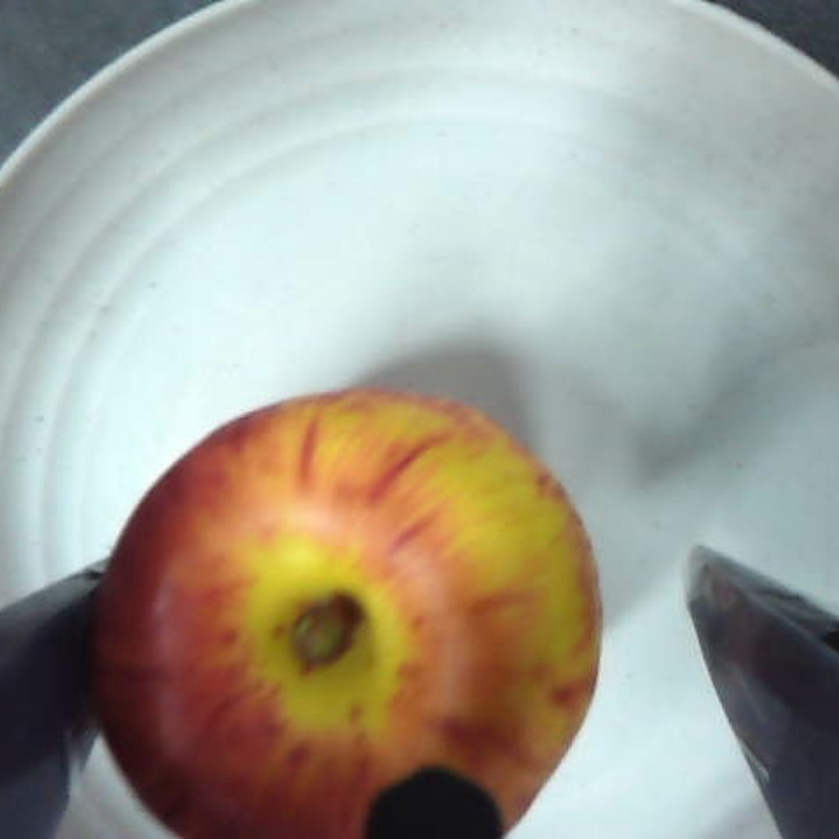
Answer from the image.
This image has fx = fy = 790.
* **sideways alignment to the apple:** Left 0.9 cm.
